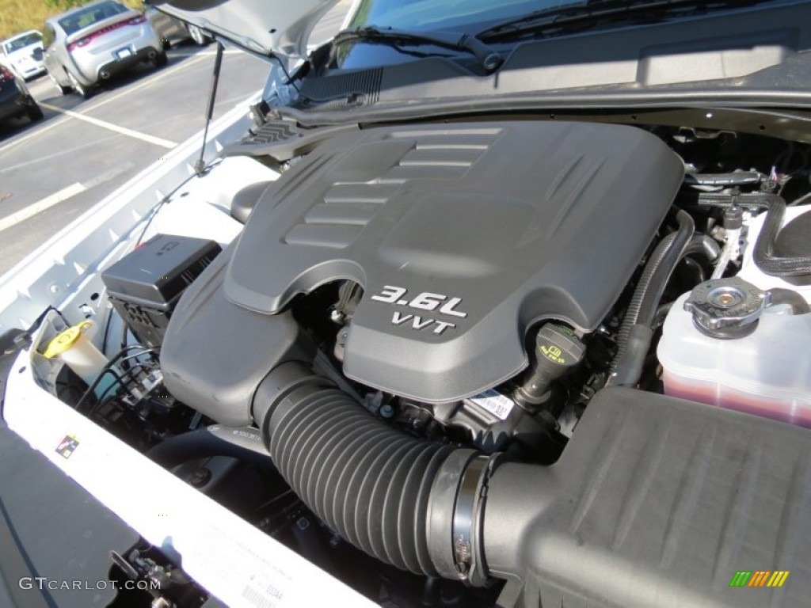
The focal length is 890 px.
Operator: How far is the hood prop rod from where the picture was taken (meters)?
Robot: 1.58 metres
